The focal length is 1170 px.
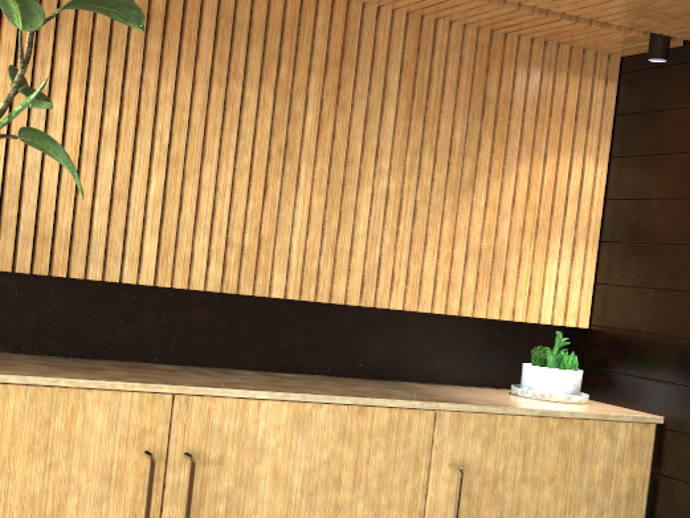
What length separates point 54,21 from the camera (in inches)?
195

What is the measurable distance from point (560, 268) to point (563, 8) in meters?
1.43

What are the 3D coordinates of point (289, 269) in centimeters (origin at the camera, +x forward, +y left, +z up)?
(551, 26, -5)

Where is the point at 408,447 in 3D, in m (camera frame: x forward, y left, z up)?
(5.13, -0.27, -0.82)

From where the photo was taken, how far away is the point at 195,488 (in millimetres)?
4683

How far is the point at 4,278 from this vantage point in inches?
201

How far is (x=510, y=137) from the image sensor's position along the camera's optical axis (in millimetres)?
6022

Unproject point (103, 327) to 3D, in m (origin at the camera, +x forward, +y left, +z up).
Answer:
(5.31, 1.10, -0.32)

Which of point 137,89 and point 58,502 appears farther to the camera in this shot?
point 137,89

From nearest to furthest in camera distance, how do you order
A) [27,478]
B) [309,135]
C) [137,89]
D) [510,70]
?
[27,478]
[137,89]
[309,135]
[510,70]

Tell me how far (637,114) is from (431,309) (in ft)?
4.80

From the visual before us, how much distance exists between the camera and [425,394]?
5.49 metres

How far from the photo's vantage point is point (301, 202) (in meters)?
5.51

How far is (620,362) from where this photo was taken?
6.05m

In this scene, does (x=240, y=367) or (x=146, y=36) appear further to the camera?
(x=240, y=367)

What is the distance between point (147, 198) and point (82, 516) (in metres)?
1.47

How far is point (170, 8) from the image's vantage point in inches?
204

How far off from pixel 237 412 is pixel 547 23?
2.42m

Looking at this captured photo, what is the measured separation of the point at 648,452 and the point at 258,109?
2464mm

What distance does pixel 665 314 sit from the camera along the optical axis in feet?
19.1

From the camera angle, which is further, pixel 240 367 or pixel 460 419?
pixel 240 367

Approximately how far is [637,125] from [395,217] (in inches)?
54.5

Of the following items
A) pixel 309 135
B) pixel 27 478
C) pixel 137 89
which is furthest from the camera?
pixel 309 135
